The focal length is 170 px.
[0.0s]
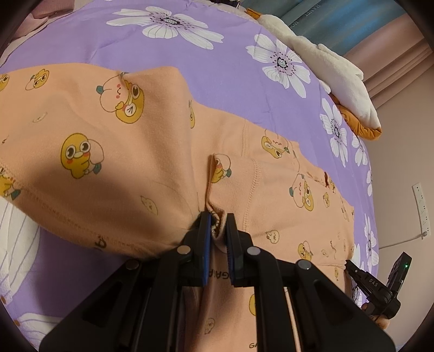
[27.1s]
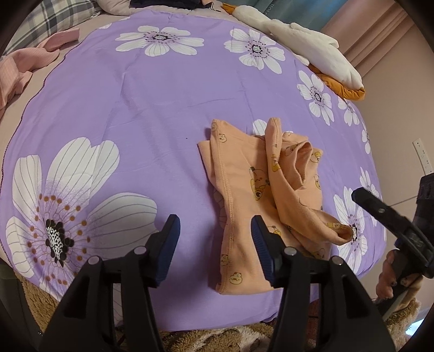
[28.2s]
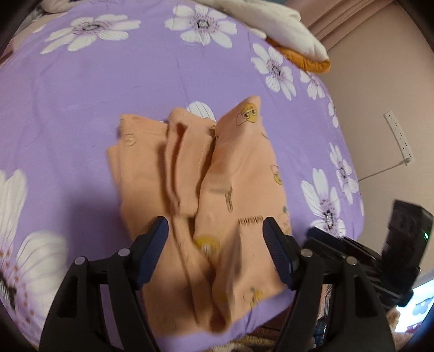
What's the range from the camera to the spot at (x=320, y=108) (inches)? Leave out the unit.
25
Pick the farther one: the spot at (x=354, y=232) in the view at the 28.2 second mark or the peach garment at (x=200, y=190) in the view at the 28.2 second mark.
spot at (x=354, y=232) in the view at the 28.2 second mark
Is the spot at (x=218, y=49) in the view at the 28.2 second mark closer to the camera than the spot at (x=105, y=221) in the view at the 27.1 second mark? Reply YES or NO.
NO
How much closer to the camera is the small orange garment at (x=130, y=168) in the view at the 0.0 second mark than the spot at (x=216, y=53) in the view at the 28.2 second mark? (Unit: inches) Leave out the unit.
10
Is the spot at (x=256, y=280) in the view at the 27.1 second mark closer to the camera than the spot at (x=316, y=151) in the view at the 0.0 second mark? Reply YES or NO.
YES
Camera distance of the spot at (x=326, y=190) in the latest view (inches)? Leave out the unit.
14
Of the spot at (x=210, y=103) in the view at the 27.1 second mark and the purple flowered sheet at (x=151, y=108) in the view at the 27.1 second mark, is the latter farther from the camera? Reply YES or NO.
NO
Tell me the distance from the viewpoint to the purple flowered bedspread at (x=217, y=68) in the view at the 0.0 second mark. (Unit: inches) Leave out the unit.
8
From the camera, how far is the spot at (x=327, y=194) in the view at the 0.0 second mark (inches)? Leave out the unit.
9
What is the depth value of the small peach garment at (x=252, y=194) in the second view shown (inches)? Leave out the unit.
7
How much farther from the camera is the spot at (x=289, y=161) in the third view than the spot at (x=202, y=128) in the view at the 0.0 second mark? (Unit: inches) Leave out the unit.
6
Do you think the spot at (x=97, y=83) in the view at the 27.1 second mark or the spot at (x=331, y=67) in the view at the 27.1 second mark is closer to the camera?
spot at (x=97, y=83) in the view at the 27.1 second mark
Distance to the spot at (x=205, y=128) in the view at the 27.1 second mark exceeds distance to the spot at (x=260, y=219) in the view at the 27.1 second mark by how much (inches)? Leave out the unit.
5
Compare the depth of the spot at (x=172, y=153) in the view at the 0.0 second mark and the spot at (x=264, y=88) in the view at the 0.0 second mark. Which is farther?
spot at (x=264, y=88) in the view at the 0.0 second mark
